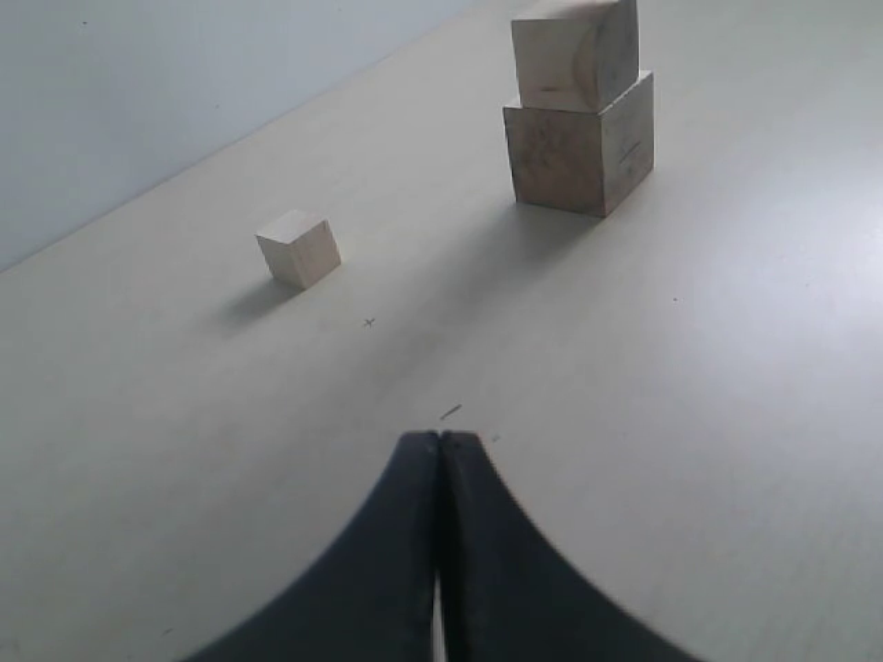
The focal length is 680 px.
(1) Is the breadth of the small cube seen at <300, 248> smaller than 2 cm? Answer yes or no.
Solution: No.
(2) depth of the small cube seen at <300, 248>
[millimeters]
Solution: 463 mm.
